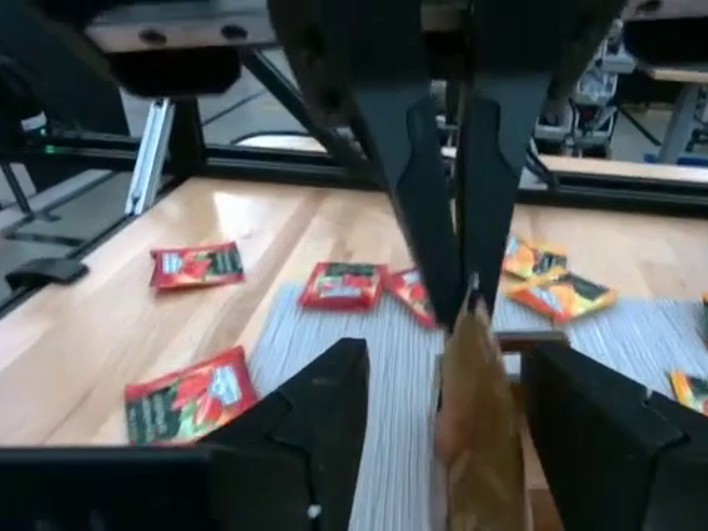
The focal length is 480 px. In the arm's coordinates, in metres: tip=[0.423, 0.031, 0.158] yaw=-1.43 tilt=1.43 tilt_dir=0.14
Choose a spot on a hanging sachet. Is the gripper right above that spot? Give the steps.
Hanging sachet: pixel (478, 406)
Where the gripper would land: (445, 349)
Gap right in the picture ≈ 0.004 m
Gap up in the picture ≈ -0.019 m
Picture right, in the arm's axes = (cos(yaw), sin(yaw)) = (cos(-1.43), sin(-1.43)) = (0.140, -0.990)
Picture up, in the arm's axes = (-sin(yaw), cos(yaw)) = (0.990, 0.140)
Move = gap right × picture right + gap up × picture up = 0.004 × (0.140, -0.990) + (-0.019) × (0.990, 0.140) = (-0.018, -0.007) m
New position = tip + move = (0.423, 0.031) + (-0.018, -0.007) = (0.405, 0.024) m
Length of the move = √((-0.018)² + (-0.007)²) = 0.019 m
Lined up (within 0.02 m)? 0.019 < 0.02, so yes
